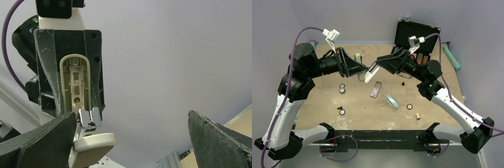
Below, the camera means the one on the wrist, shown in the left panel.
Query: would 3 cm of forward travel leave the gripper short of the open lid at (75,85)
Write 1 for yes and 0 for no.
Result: 1
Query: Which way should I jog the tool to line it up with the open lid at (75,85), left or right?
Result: left
